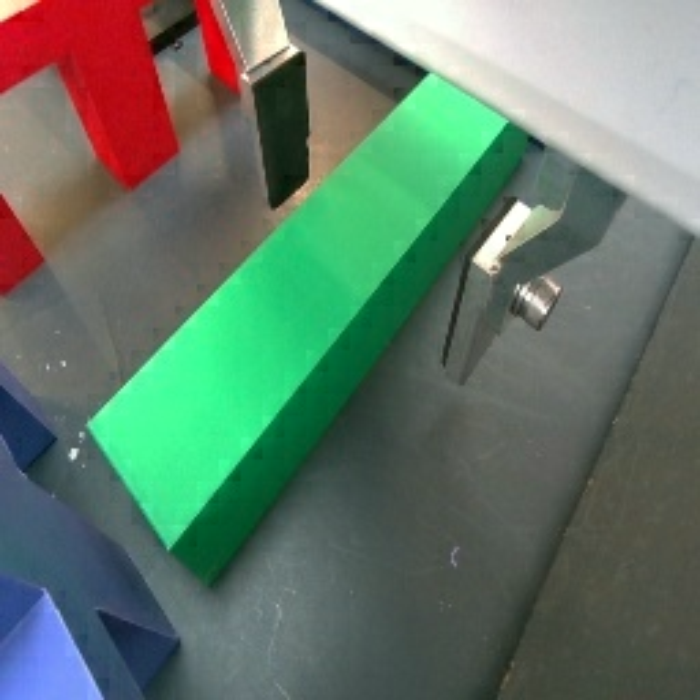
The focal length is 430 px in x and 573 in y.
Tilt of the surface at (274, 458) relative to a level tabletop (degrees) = 90
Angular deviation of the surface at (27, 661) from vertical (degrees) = 86
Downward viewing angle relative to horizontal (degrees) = 58
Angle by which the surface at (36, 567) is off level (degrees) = 89
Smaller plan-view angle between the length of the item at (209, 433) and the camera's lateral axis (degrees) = 48
